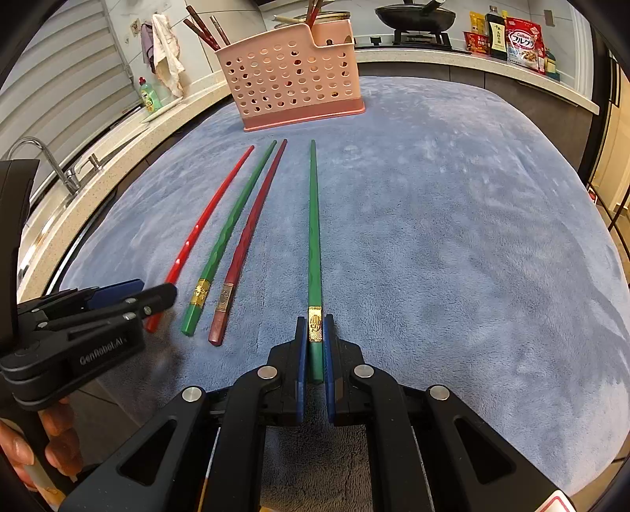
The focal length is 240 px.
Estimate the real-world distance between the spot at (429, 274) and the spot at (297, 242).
The spot at (429, 274) and the spot at (297, 242) are 8.7 centimeters apart.
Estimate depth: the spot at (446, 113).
The photo places the spot at (446, 113) at a depth of 25.4 centimeters.
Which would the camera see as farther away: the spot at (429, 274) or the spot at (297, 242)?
Seen from the camera, of the spot at (429, 274) and the spot at (297, 242) the further one is the spot at (297, 242).
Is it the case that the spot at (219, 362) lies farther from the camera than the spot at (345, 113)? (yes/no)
no
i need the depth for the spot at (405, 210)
The range from the camera to the spot at (405, 210) is 16.1 centimeters.
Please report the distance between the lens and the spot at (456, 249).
Along the camera's viewing axis, the spot at (456, 249) is 13.3 centimeters out.
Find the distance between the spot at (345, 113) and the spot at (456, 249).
distance from the spot at (345, 113) to the spot at (456, 249) is roughly 25.4 centimeters
